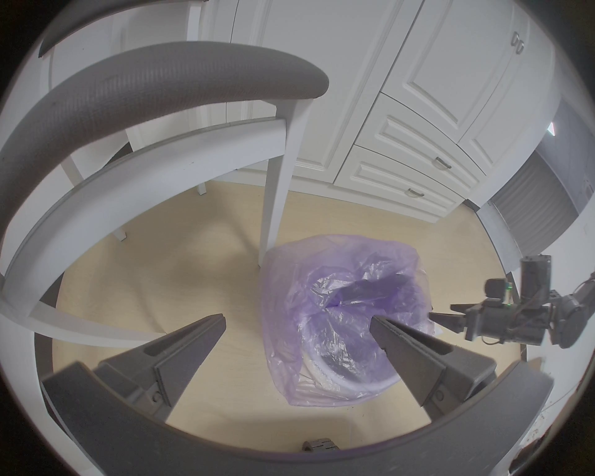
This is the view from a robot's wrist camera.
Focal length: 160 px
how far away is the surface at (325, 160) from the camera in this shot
51.9 cm
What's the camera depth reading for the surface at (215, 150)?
10.6 cm
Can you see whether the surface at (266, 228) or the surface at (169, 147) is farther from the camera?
the surface at (266, 228)
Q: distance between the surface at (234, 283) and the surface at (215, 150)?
37.3 cm
